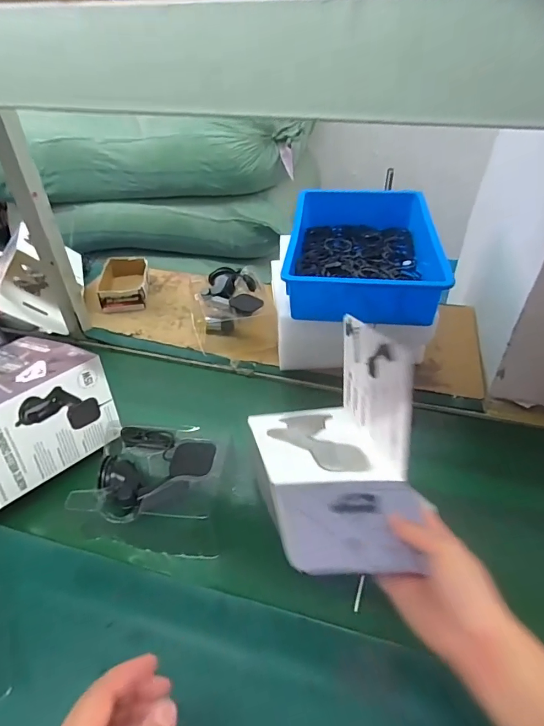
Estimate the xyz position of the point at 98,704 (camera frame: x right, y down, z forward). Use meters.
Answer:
(-0.119, 0.234, 0.292)

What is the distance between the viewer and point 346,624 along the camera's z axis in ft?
1.657

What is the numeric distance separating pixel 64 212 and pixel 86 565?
1.701m

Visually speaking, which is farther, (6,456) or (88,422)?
(88,422)

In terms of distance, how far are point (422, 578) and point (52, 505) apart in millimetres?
527

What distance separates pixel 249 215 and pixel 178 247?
16.16 inches

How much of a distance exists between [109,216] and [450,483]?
5.640 ft

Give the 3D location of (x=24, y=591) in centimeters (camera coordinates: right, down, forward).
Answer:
(-31.4, 29.0, 53.9)

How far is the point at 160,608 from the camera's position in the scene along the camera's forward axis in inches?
20.50

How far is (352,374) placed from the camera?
0.601 metres

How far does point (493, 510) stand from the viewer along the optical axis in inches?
30.81

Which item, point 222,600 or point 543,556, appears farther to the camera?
point 543,556

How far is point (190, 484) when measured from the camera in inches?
22.74

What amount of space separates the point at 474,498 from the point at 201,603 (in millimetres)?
542

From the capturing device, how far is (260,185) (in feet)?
5.494

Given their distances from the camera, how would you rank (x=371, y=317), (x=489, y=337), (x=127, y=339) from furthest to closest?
(x=127, y=339)
(x=489, y=337)
(x=371, y=317)

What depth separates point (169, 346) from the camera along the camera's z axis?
3.000ft

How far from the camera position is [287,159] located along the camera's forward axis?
1603mm

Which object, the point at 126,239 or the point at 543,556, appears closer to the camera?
the point at 543,556

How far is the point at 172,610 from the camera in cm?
51.8

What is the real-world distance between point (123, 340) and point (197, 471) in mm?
463

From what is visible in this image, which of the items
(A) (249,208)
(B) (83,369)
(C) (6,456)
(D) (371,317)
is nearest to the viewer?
(C) (6,456)

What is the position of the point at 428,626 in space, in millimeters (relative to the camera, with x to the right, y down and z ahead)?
(138, 231, 374)
